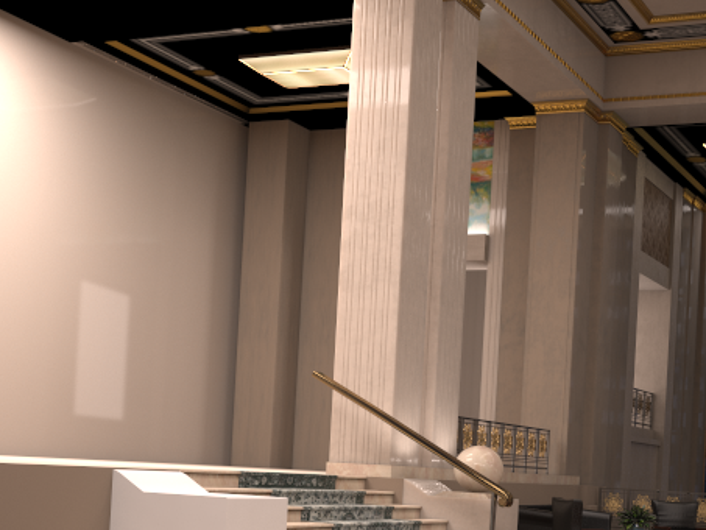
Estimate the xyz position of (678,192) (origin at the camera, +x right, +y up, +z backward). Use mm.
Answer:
(5771, 1271, -24532)

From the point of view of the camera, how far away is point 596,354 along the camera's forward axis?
64.4 ft

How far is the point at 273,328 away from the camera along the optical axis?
21.3 m

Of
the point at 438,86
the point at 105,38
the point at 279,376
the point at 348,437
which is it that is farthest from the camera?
the point at 279,376

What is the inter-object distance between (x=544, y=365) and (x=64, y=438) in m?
6.64

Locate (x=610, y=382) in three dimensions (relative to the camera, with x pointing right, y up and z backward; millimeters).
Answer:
(3892, -1767, -20624)

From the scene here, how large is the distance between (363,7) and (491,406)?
754cm

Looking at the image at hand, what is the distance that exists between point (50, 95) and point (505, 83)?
19.7 ft

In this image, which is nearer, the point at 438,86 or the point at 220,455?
the point at 438,86

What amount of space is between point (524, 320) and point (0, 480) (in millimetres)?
12735

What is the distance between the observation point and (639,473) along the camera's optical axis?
2269cm

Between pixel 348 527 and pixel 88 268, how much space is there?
27.1 ft

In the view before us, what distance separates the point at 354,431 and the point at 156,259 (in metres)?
6.90

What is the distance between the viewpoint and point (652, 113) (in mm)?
20026

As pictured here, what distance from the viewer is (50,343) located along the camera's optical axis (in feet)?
58.7

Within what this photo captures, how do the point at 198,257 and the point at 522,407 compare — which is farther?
the point at 198,257

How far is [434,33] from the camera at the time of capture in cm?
1489

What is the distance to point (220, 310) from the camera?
70.6ft

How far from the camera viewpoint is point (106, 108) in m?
19.1

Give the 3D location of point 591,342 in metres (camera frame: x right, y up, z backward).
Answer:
(3.43, -1.10, -19.70)

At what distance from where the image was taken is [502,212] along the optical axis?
20694mm

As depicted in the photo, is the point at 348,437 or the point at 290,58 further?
the point at 290,58

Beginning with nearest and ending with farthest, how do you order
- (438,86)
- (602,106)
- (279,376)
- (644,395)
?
(438,86), (602,106), (279,376), (644,395)
